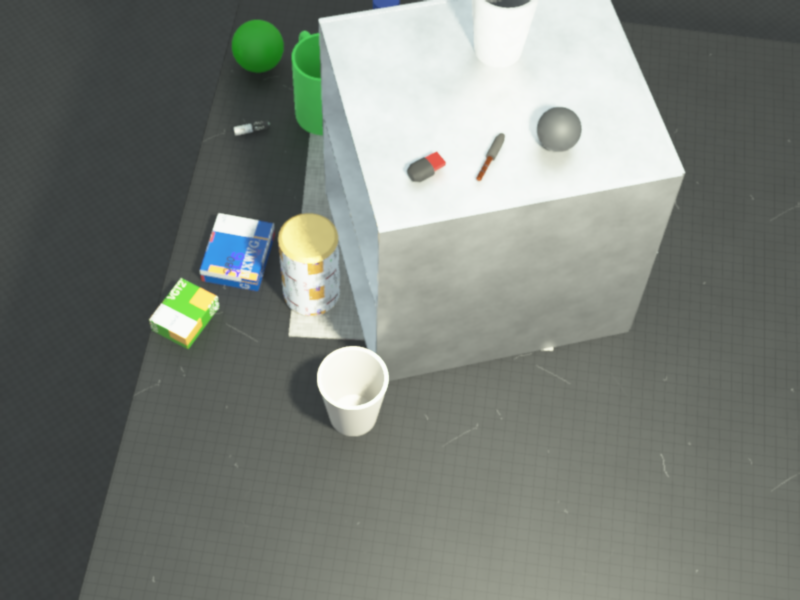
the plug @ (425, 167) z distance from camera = 4 ft
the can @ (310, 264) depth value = 5 ft
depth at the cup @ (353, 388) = 5 ft
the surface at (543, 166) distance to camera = 4 ft
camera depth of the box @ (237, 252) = 5 ft
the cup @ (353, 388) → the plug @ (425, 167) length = 1 ft
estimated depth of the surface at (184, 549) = 5 ft
